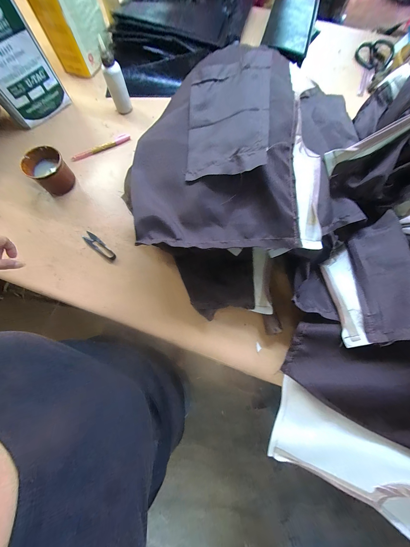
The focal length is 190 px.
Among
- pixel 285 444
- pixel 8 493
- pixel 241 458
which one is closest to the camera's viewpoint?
pixel 8 493

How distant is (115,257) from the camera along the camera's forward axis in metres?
0.425

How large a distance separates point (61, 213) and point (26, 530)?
51.5cm

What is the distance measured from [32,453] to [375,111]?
0.684 metres

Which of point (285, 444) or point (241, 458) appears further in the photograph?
point (241, 458)

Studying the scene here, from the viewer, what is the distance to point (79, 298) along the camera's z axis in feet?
1.312

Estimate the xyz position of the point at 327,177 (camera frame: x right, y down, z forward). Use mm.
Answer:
(213, -167, 326)

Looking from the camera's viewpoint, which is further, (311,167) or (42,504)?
(311,167)

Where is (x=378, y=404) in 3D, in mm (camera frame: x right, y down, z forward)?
(262, 197, 282)

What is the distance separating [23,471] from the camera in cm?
12.9

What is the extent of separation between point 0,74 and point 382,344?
3.109ft

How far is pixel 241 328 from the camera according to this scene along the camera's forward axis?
387 millimetres

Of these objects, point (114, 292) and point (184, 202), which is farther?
point (114, 292)

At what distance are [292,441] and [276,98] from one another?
22.85 inches

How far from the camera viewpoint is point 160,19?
572 mm

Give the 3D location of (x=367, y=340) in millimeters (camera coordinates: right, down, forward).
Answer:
(251, 103, 289)

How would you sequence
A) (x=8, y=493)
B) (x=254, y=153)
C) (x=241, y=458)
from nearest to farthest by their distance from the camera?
1. (x=8, y=493)
2. (x=254, y=153)
3. (x=241, y=458)

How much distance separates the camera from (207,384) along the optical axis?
1.008 meters

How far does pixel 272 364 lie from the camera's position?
365mm

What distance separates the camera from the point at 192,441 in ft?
3.218

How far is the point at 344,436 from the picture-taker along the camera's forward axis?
11.92 inches

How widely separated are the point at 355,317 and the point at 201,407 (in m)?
0.991

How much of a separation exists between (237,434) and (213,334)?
943mm
